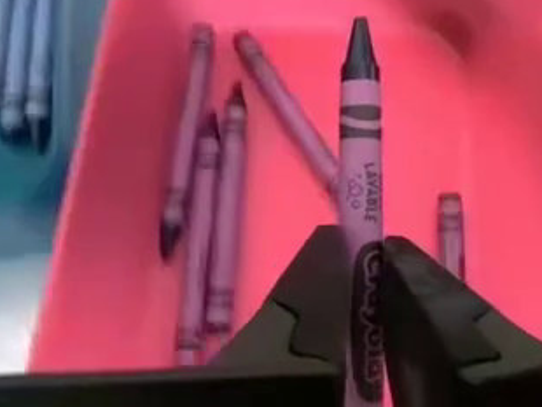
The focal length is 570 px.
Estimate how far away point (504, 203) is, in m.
0.182
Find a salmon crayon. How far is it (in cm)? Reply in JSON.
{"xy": [231, 168], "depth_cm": 20.1}
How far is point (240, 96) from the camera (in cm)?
21.5
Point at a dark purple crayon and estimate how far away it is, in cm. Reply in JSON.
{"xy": [189, 327], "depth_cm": 18.0}
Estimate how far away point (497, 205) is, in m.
0.186
